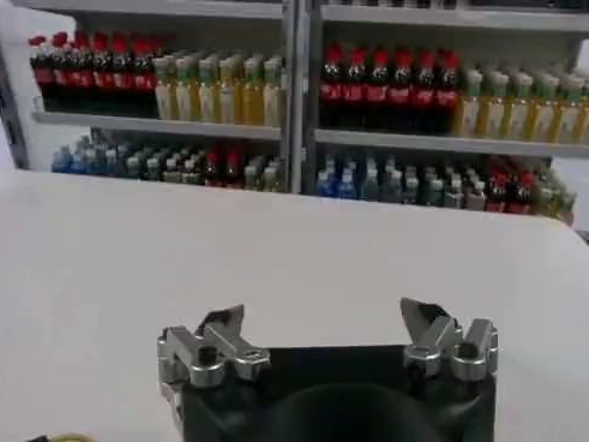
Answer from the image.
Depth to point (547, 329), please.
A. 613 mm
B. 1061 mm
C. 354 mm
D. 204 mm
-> C
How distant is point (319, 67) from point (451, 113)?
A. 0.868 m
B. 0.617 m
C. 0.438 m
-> C
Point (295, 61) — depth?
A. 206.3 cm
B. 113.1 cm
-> B
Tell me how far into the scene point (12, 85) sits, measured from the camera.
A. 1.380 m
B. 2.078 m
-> B
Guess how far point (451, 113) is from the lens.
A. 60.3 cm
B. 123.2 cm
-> B
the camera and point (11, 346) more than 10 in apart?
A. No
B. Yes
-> B
